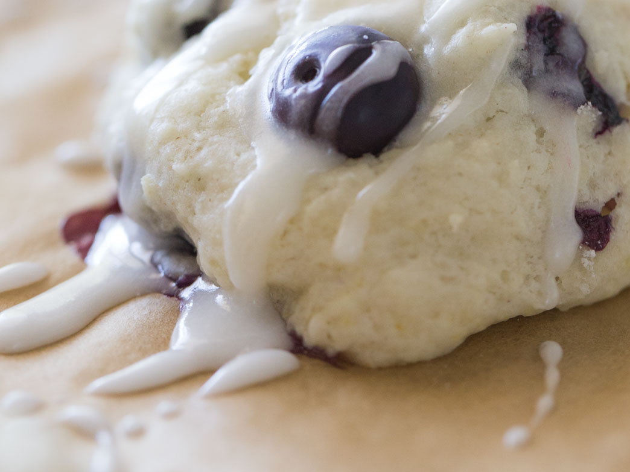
[request] Do you know how wide the blueberry @ 346,88 is?
[reply] Roughly 1.4 centimeters.
[request] What distance is the blueberry @ 346,88 from the camera at?
[reply] Roughly 15.5 centimeters.
